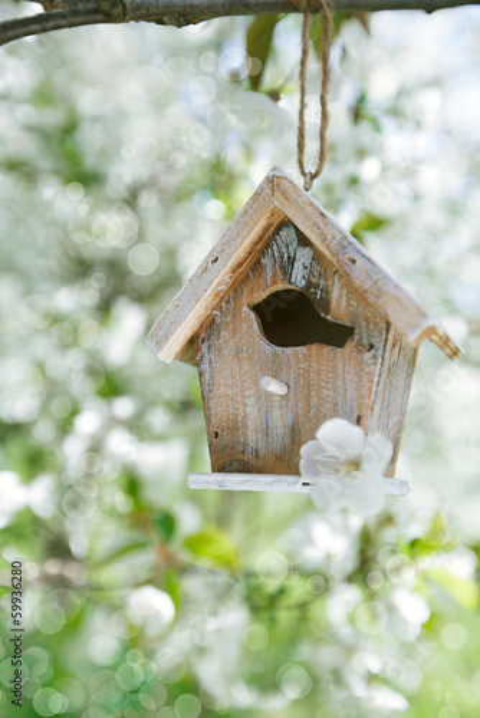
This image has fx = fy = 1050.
Q: distance between the white blossom at (345, 467) and the birdhouse base at (272, 483)?
a: 0.6cm
b: 2.8cm
c: 1.3cm

b: 2.8cm

If you measured from the camera, how much farther would the birdhouse entrance hole at (298, 322) be than the birdhouse base at (272, 483)?
a: 3.9cm
b: 7.2cm
c: 13.3cm
d: 24.7cm

b: 7.2cm

dist the birdhouse entrance hole at (298, 322) to the spot at pixel (434, 537)?
a: 13.3cm
b: 19.3cm

a: 13.3cm

What's the camera depth reading for the spot at pixel (434, 537)?
a: 50.7cm
b: 77.9cm

a: 50.7cm

Range to the white blossom at (345, 467)?
a: 107.2cm
b: 37.7cm
c: 63.6cm
d: 180.7cm

b: 37.7cm

Let me know whether the spot at pixel (291, 273) is farther from the camera than 75cm.
a: Yes
b: No

b: No

